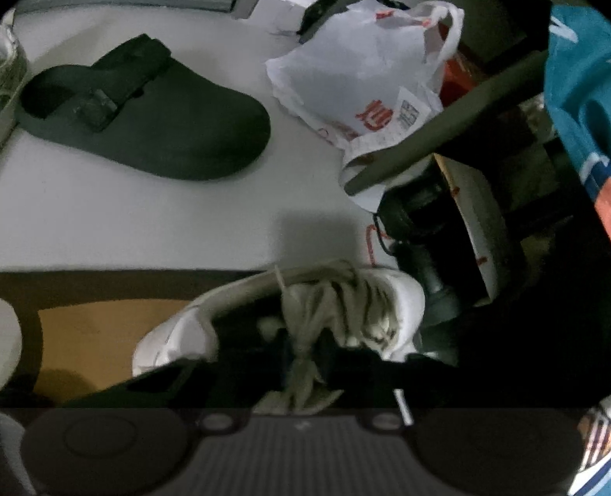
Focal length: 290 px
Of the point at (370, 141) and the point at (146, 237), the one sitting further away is the point at (370, 141).
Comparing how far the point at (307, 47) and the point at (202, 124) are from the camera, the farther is the point at (307, 47).
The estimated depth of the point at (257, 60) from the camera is 389 mm.
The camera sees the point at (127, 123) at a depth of 190 mm.
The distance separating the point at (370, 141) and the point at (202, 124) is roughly 211 mm.
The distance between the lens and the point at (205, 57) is 335 mm.
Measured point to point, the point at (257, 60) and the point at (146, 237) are 346 mm apart.
